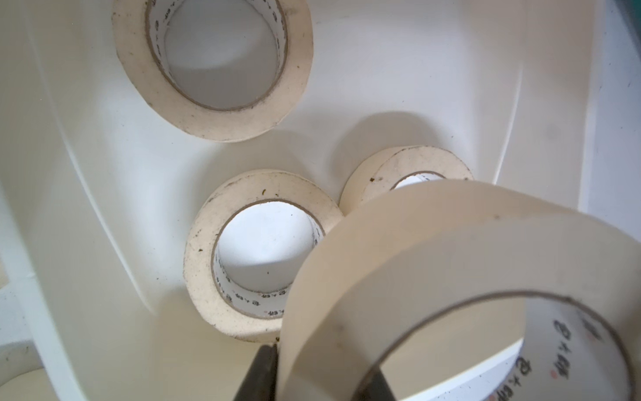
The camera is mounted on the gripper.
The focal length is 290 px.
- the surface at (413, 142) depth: 25.4 cm.
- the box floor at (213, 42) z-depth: 20.1 cm.
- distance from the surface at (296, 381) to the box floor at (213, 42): 20.8 cm.
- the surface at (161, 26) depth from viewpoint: 18.0 cm.
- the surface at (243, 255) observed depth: 23.0 cm.
